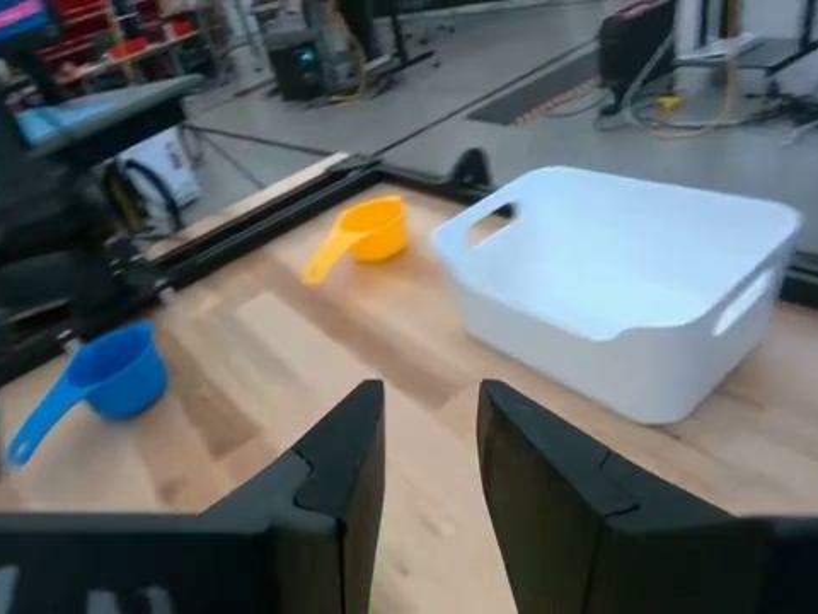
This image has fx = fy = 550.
Relative position in the image: is the white basket near (617,289) right or left of the light blue cup? Format: JSON -> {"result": "right"}
For the blue handle to end up at the white basket near (617,289), does it shift right or left? Format: JSON -> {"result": "right"}
Toward the white basket near (617,289) in the image: is the blue handle moved up or down? Format: JSON -> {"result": "up"}
